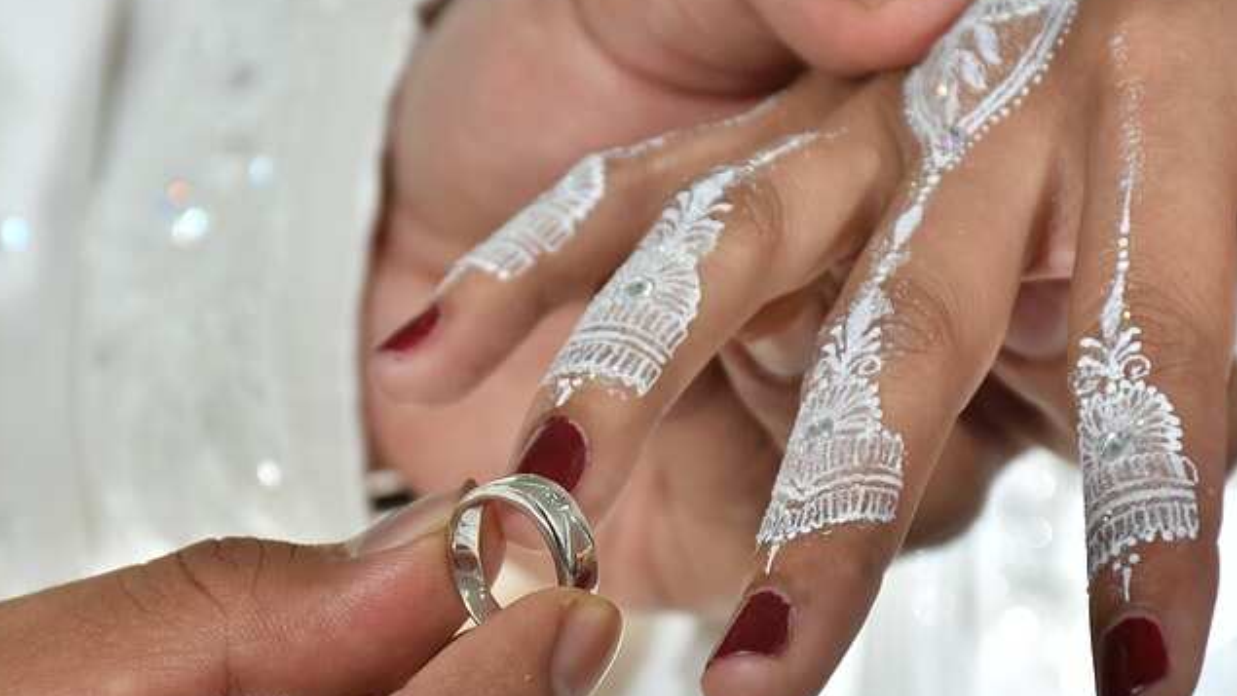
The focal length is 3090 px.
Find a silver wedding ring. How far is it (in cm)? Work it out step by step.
Pixel: (542, 515)
Edges: (449, 554), (589, 523)
Size in pixels = √((589 − 449)² + (554 − 523)²) = 143 px
Real size ≈ 1.9 cm
Depth = focal length × real size ÷ size in pixels = 3090 × 1.9 ÷ 143 = 41.1 cm
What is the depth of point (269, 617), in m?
0.39
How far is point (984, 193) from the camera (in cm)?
47.6
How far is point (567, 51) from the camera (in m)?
0.60
